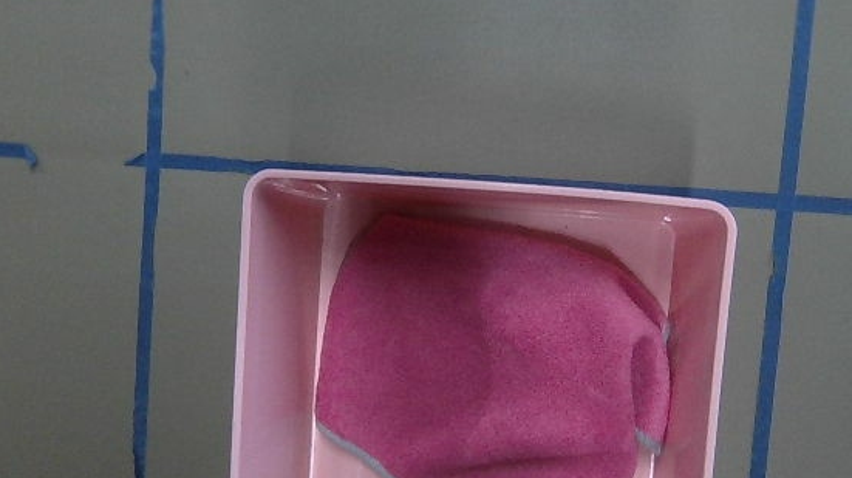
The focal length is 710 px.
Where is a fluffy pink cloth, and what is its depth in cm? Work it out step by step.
Location: (497, 370)
Edge pixels: (341, 265), (636, 459)
Apparent span = √((636 - 341)² + (459 - 265)²) = 353 px
True span ≈ 22.1 cm
Depth = focal length × true span / apparent span = 710 × 22.1 / 353 = 44.5 cm
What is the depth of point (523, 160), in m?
0.455
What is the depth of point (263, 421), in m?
0.399
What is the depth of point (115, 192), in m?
0.476
